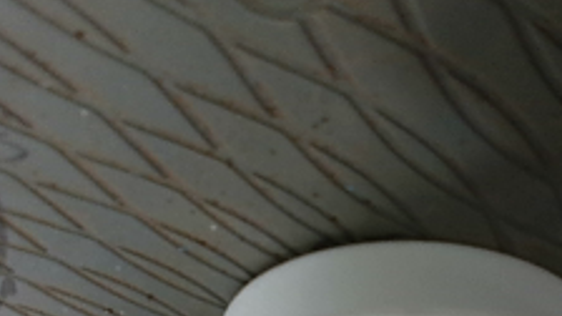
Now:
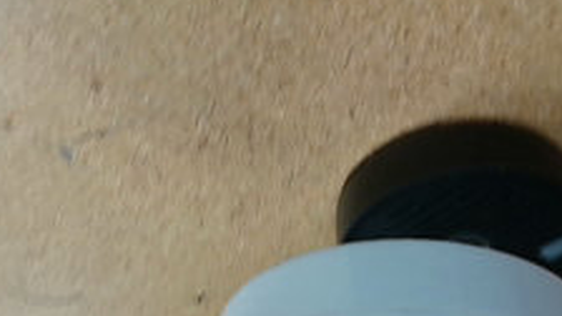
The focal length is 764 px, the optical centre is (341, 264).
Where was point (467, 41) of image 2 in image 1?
hidden
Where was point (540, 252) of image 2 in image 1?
out of view
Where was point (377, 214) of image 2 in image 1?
out of view
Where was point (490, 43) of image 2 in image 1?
hidden
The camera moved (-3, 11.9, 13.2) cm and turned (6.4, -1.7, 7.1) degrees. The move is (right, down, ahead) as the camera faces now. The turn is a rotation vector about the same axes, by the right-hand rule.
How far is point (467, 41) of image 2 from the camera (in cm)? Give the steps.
In image 1: hidden, so can't triangulate
Depth by eye ≈ 30.2 cm
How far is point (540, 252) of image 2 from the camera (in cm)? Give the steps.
In image 1: out of view, so can't triangulate
Depth by eye ≈ 36.1 cm
